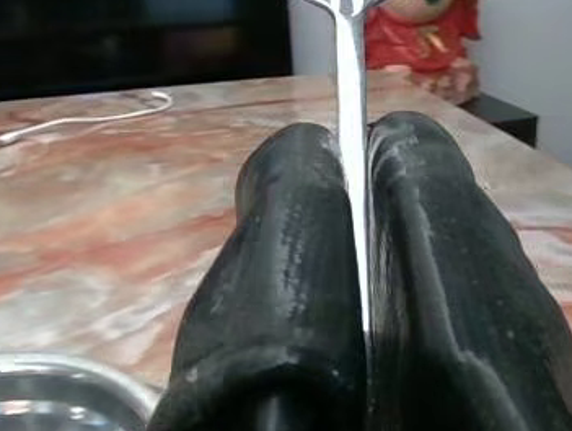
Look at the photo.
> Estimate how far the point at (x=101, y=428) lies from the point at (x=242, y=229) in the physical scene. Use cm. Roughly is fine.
19
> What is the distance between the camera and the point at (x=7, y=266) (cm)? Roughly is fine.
44
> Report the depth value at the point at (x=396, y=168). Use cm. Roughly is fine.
8
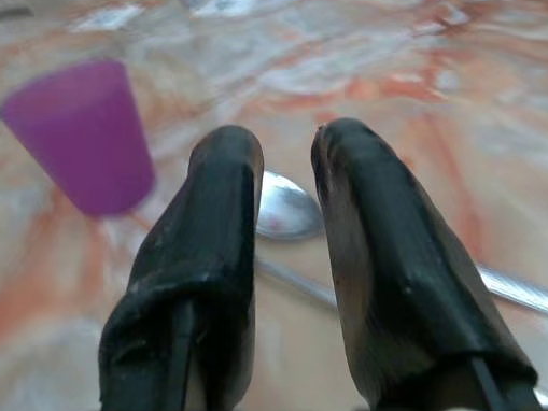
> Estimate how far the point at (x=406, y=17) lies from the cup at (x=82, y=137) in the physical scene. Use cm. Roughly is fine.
38
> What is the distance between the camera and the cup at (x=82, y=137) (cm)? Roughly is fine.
23
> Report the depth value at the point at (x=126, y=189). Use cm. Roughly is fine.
27
